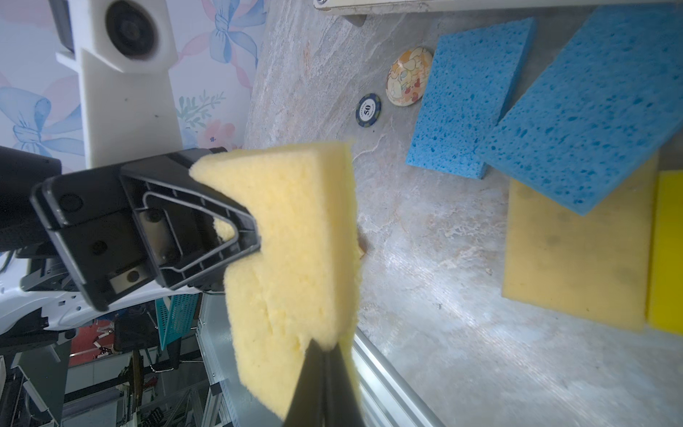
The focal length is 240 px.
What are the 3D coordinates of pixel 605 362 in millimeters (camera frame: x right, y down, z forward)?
(181, 96, 182)

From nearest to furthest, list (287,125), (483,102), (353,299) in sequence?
(353,299), (483,102), (287,125)

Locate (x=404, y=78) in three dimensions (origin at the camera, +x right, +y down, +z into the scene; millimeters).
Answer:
(70, -144, 282)

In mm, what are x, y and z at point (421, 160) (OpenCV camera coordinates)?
(81, -51, 259)

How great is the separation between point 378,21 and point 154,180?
0.332 meters

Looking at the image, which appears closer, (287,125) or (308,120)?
(308,120)

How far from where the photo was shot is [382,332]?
306mm

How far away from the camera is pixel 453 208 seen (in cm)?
25.0

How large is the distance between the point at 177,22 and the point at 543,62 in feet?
2.005

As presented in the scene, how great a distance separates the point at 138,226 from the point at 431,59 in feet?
0.954

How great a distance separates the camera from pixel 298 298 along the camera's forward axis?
88 millimetres

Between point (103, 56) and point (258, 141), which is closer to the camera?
point (103, 56)

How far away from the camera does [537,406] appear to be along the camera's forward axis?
20.5 centimetres

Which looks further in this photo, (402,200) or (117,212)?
(402,200)

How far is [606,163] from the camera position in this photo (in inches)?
5.96

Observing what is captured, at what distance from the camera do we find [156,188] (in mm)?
108

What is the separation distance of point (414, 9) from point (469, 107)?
9.5 centimetres

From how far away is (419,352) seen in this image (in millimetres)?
273

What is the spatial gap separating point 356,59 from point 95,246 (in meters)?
0.345

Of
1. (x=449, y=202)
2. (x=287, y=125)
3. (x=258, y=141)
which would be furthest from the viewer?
(x=258, y=141)

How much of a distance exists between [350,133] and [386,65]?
89 millimetres

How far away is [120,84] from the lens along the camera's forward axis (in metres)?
0.113

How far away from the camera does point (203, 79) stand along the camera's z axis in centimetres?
53.7
